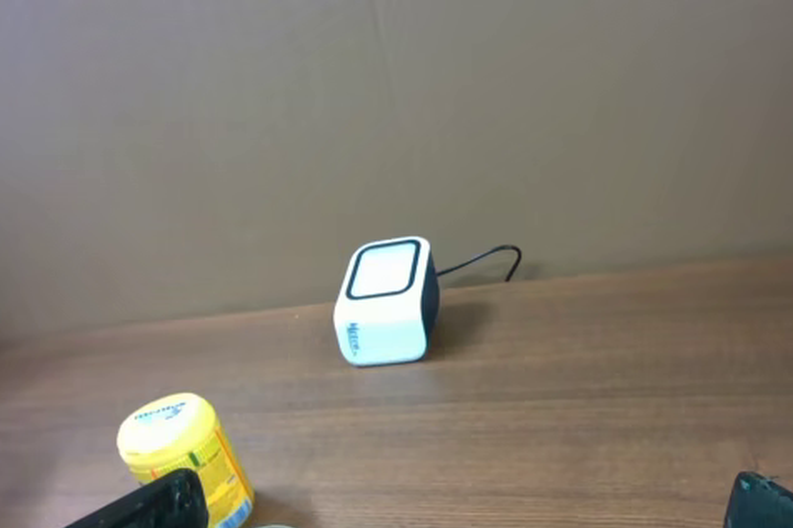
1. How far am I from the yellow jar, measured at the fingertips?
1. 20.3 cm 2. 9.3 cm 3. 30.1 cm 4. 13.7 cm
3.
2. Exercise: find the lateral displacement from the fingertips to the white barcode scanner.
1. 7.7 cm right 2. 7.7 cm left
2.
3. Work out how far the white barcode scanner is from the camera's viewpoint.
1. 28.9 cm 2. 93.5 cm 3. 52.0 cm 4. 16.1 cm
3.
